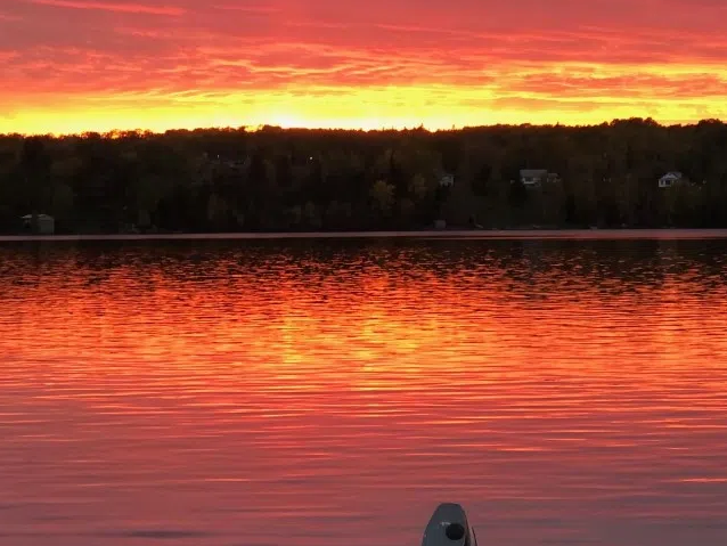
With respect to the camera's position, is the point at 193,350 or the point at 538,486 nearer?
the point at 538,486

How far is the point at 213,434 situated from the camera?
45.3 meters

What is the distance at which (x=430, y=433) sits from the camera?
45.0m

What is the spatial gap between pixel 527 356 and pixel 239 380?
12199 millimetres

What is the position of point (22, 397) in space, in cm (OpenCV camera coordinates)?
(-1015, 370, 5501)

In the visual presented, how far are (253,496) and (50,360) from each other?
111 ft

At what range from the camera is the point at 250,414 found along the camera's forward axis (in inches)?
1970

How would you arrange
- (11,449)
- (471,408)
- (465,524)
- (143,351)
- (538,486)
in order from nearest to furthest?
(465,524)
(538,486)
(11,449)
(471,408)
(143,351)

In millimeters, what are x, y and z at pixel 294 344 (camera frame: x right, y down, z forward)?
(-2766, 2883, 74270)

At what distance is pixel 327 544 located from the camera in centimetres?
3002

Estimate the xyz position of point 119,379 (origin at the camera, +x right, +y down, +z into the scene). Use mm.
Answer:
(-7984, 3463, 60427)

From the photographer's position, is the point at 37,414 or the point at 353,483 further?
the point at 37,414

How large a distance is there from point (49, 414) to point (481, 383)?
14163mm

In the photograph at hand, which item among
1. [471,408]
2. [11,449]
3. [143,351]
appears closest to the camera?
[11,449]

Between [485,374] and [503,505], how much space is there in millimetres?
26693

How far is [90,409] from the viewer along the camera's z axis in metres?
51.7

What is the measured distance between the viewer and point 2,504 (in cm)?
3438

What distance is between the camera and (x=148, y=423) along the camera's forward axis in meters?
48.0

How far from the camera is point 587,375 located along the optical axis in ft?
195

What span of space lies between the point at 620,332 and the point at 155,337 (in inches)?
780

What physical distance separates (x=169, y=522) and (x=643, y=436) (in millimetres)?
15359

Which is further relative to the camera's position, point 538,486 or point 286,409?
point 286,409

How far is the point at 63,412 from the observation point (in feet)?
168
